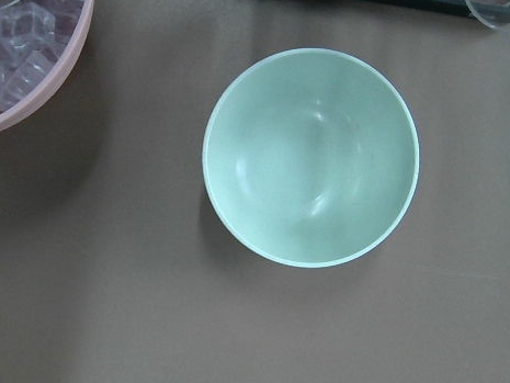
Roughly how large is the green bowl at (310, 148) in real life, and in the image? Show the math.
Actual size ≈ 13.8 cm
Edge pixels: (310, 48), (310, 267)
Size in pixels = 267 - 48 = 219 px
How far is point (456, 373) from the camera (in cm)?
38.3
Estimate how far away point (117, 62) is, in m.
0.36
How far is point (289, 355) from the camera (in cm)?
37.5
